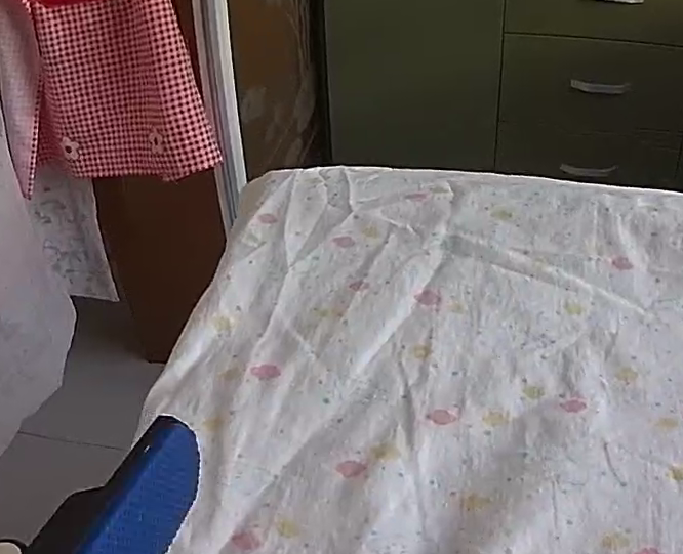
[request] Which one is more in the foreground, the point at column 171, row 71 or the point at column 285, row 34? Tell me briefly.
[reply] The point at column 171, row 71 is the nearer one.
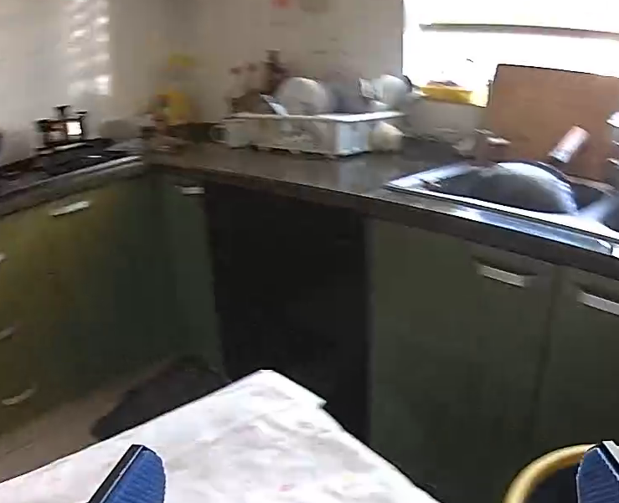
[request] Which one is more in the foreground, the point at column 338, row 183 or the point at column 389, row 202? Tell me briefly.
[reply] The point at column 389, row 202 is the nearer one.
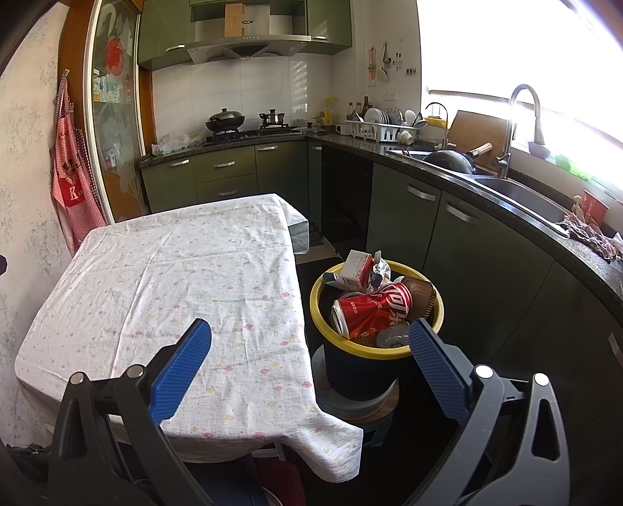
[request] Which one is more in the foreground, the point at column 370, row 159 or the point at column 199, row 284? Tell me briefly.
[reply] The point at column 199, row 284 is the nearer one.
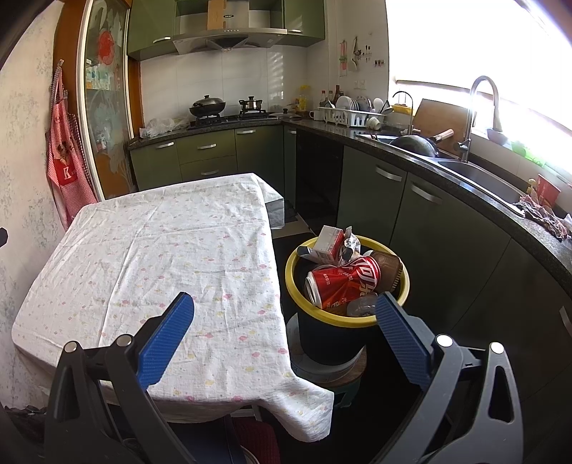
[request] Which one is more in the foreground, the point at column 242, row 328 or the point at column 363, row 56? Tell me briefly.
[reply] The point at column 242, row 328 is the nearer one.
